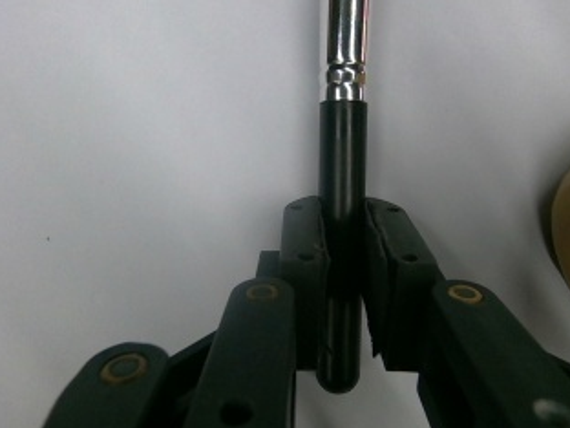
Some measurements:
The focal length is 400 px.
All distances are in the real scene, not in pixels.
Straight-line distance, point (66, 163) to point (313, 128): 2.6 inches.
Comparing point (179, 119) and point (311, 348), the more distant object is point (179, 119).
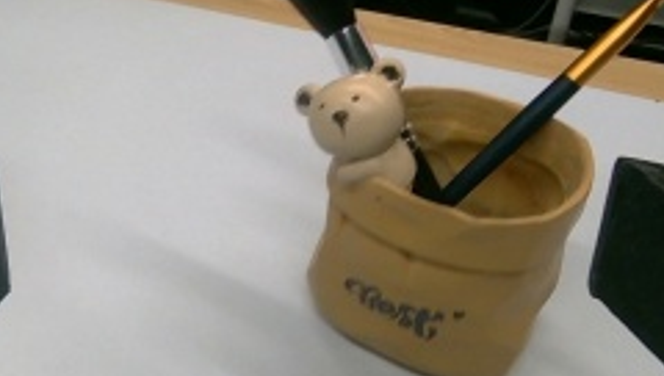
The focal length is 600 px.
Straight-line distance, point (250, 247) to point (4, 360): 4.3 inches.
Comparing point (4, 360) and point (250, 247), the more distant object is point (250, 247).
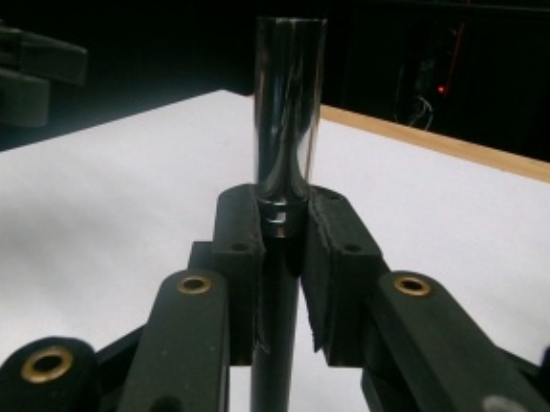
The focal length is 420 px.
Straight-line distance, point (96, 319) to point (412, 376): 8.6 inches.
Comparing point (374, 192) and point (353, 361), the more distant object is point (374, 192).
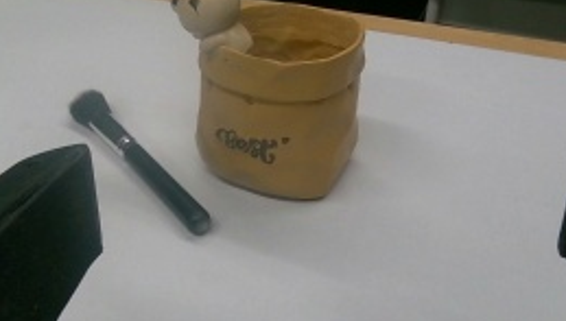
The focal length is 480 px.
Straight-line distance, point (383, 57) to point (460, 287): 8.9 inches.
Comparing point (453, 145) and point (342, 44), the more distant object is point (453, 145).
